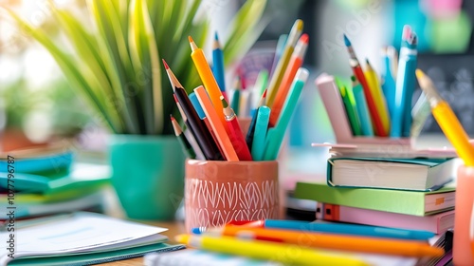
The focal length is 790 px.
- Estimate the distance that separates the blue pencil near <350, 229> and the colored pencil near <333, 240>. Give it in cm.
- Approx. 2.9 cm
- please estimate depth for the green book near <381, 198>
Give it in cm.
- Approx. 66.6 cm
- Distance between the teal marker near <405, 85> and the green book near <381, 198> please
Give it in cm.
- Approx. 13.5 cm
- What's the depth of the colored pencil near <333, 240> in this frame, in cm?
- Approx. 55.9 cm
